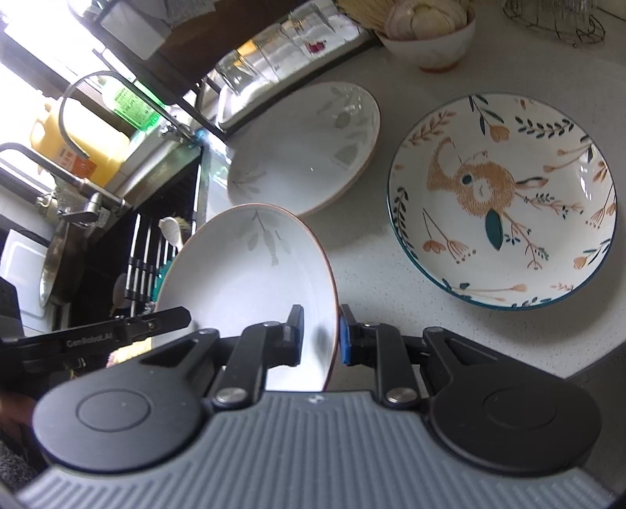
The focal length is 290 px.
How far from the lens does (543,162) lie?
0.565 feet

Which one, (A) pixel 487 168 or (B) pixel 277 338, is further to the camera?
(A) pixel 487 168

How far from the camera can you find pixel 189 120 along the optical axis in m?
0.50

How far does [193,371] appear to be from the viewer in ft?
0.21

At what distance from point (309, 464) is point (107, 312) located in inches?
38.17

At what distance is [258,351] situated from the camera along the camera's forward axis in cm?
7.4

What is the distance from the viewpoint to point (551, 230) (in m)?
0.16

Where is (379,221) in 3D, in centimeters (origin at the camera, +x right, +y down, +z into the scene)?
(5.4, -1.6, 24.2)

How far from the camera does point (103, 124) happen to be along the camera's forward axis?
56.1cm

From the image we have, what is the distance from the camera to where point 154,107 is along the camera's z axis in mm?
419

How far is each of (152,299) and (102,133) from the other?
0.46 metres

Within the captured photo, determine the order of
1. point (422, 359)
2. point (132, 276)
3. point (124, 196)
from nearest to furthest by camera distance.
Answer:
point (422, 359) < point (132, 276) < point (124, 196)

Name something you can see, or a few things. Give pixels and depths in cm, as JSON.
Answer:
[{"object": "matching white leaf plate", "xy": [305, 153], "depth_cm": 32.0}]

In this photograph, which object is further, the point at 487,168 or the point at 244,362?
the point at 487,168

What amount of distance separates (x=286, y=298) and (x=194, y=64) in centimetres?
42.2

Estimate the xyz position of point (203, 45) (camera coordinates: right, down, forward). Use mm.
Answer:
(-180, -307, 353)

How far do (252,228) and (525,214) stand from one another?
0.656 feet

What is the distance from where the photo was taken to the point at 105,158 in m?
0.56
